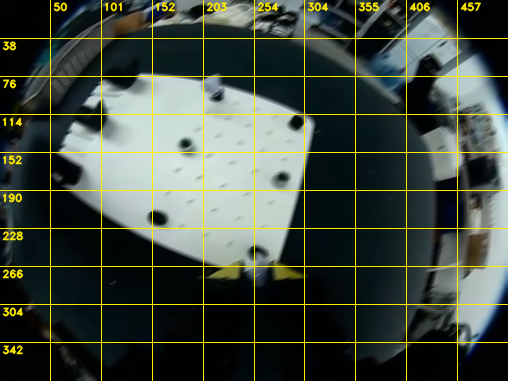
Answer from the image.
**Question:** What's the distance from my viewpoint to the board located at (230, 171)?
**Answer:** 5.1 inches

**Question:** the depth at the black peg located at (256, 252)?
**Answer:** 4.8 inches

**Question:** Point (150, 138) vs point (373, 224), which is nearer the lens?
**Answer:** point (150, 138)

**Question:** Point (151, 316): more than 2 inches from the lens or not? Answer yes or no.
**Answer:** yes

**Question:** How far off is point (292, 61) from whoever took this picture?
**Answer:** 7.0 inches

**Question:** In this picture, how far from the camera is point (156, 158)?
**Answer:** 4.7 inches

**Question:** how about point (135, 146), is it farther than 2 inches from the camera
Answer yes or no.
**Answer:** yes

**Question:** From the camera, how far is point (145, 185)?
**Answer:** 4.5 inches

